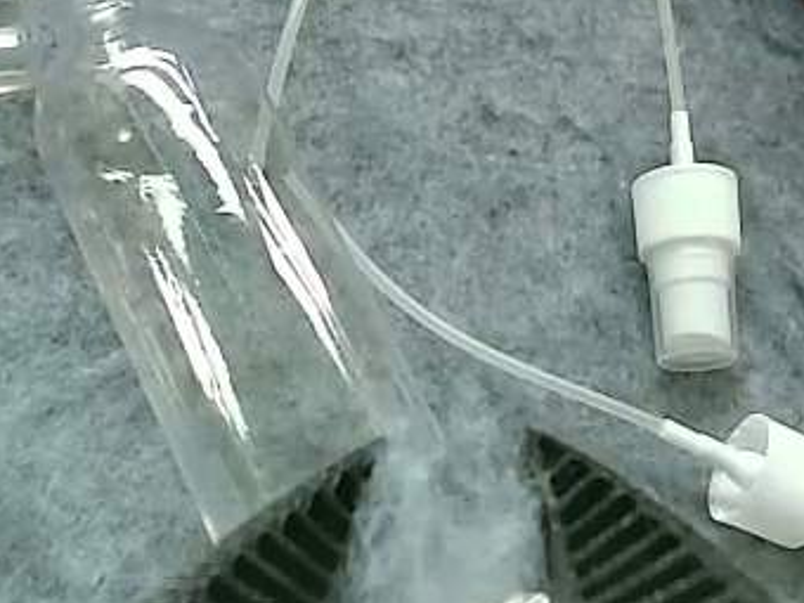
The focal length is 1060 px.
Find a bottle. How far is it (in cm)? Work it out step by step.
Position in the image: (254, 329)
Endpoints: (92, 274), (302, 175)
Size in the image = sqrt((302 - 92)^2 + (274 - 175)^2) = 232 px
Actual size: about 4.7 cm
Depth = focal length * actual size / size in the image = 1060 * 4.7 / 232 = 21.5 cm
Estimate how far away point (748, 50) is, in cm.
27.1
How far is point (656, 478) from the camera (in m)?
0.22
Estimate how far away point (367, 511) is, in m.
0.12
